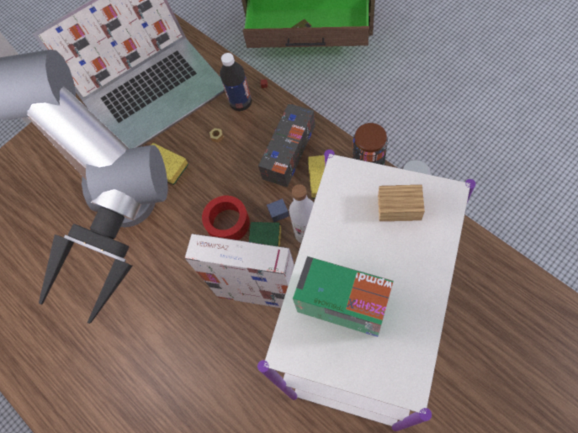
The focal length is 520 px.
**Identify whichever of the bottle located at column 300, row 211 and the box located at column 287, row 145 lies farther from the camera. Answer in JSON.**
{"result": "box"}

**Am I right that the point at column 204, row 221 is closer to the camera than the point at column 433, row 118, or not? Answer in JSON.**
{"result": true}

**Estimate the camera's range to the point at column 267, row 275. (Unit: metres) Answer in JSON.**
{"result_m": 0.99}

**Estimate how far from the lens the point at column 81, row 49 is. (Unit: metres) Answer in JSON.**
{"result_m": 1.44}

